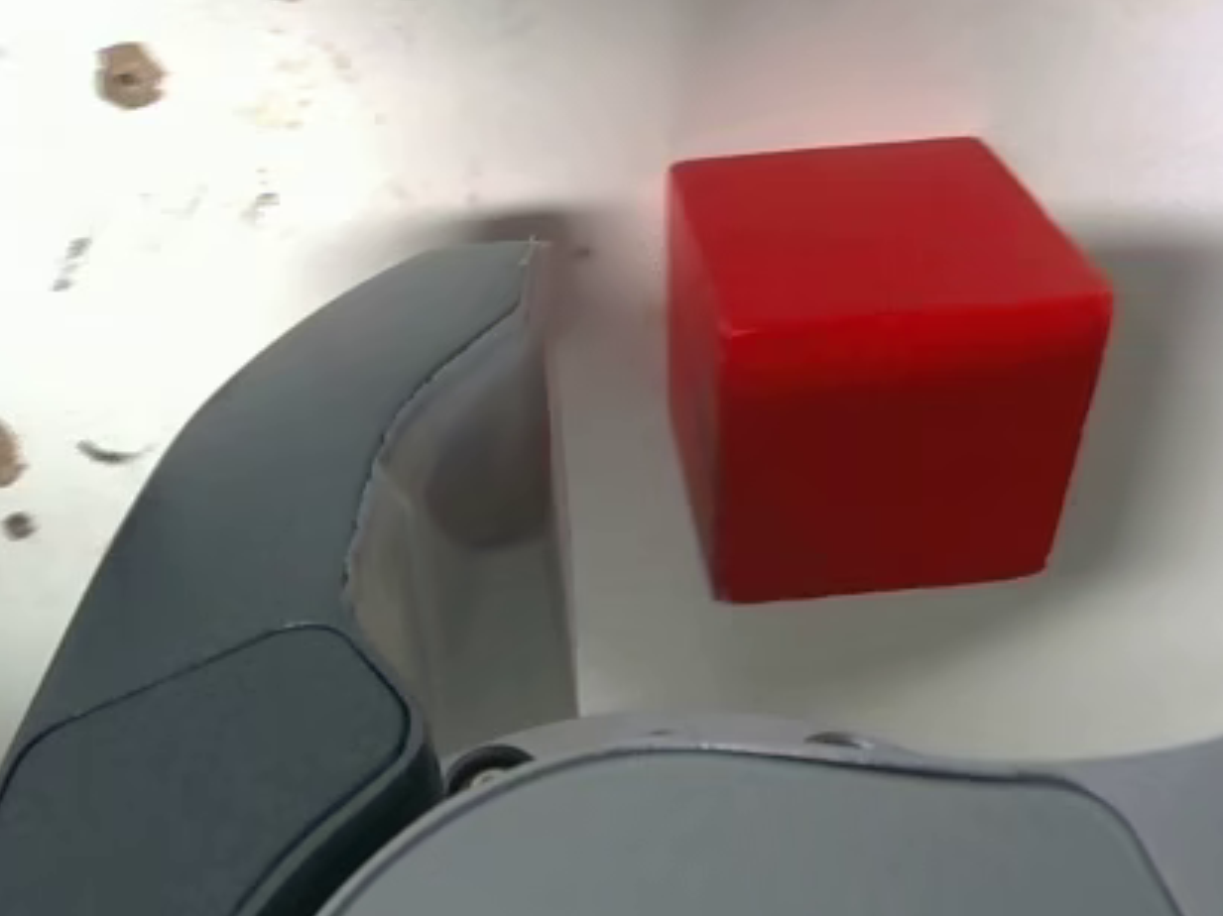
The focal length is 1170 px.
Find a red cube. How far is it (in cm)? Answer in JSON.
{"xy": [888, 325], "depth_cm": 11.4}
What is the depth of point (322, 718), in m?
0.069
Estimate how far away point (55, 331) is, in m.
0.158
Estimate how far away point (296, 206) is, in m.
0.148
